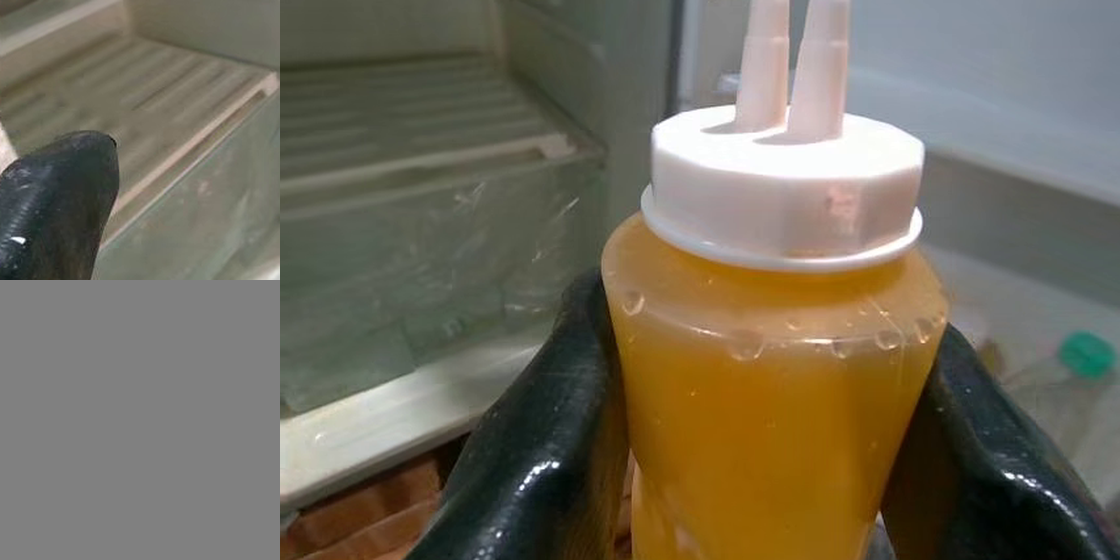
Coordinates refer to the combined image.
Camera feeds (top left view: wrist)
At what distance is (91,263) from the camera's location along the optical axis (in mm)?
94

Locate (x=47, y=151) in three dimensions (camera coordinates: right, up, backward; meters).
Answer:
(-0.015, -0.002, -0.087)

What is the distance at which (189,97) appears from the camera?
0.546 meters

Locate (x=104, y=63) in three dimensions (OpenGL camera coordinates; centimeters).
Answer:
(-4.2, 9.6, -64.0)

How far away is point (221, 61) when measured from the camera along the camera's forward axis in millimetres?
597

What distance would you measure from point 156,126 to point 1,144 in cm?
30.4

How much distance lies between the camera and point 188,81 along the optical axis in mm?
573

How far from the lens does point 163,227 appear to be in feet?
1.570

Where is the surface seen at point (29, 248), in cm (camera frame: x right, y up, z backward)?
(-1.4, -1.4, -6.7)

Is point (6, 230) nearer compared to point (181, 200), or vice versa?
point (6, 230)

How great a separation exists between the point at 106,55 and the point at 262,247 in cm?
32.7

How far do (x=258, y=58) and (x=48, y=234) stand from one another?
0.560m

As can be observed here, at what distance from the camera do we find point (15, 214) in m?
0.070

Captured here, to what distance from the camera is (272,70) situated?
1.885ft

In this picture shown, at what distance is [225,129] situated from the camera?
1.726 ft

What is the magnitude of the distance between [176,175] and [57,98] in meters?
0.189

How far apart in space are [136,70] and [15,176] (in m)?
0.545

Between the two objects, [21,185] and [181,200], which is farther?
[181,200]

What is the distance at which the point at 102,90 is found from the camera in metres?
0.589

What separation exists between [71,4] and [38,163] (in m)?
0.308
